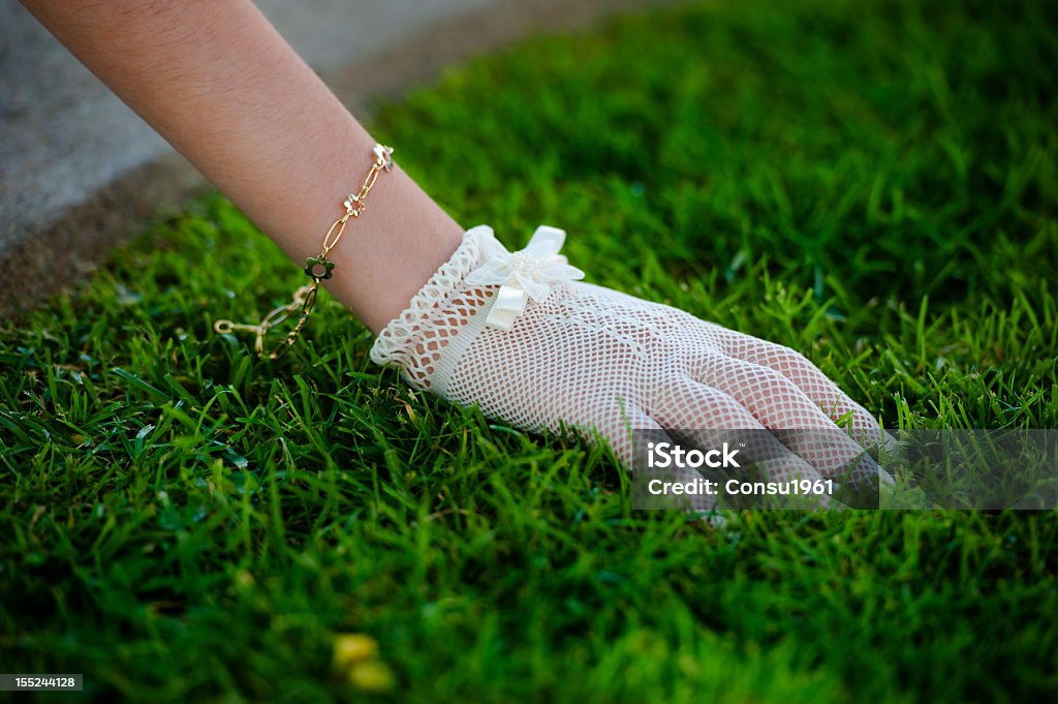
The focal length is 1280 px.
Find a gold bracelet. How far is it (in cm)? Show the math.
Location: (312, 269)
Edge pixels: (255, 349), (393, 150)
Apparent span = sqrt((393 - 255)**2 + (349 - 150)**2) = 242 px
True span ~ 7.5 cm
Depth = focal length * true span / apparent span = 1280 * 7.5 / 242 = 39.7 cm
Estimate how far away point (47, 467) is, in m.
0.355
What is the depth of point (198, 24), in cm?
37.2
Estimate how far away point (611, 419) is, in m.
0.359
